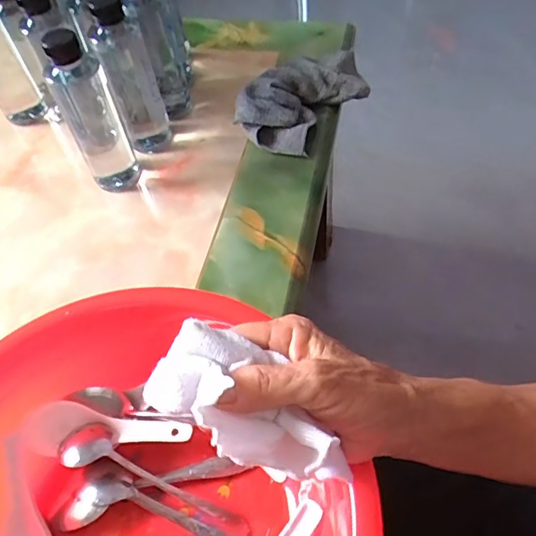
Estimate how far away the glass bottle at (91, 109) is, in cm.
51.6
